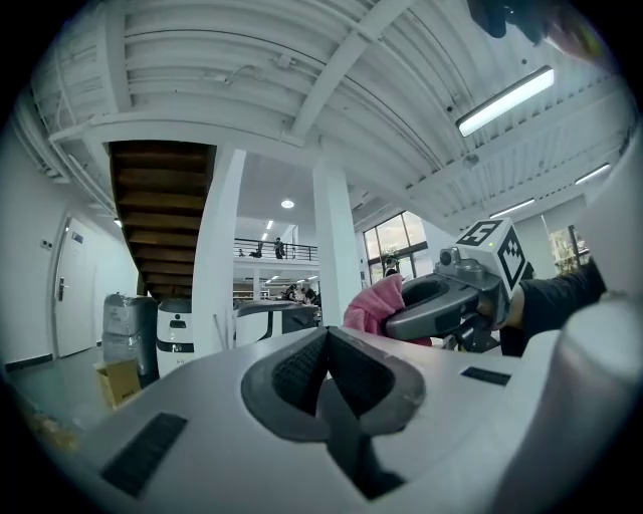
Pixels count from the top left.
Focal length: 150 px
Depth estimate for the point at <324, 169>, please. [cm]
125.2
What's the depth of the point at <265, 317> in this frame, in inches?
44.5
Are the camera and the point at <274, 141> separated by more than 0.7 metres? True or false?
true
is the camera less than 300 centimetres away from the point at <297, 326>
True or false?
true
